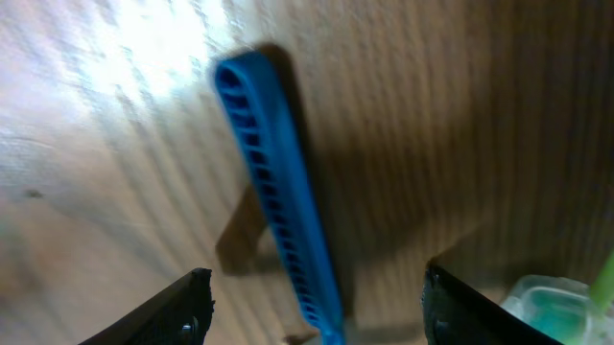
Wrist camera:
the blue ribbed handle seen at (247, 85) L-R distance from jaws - 0.4 in to the left.
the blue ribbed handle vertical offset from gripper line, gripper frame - 2.4 in up.
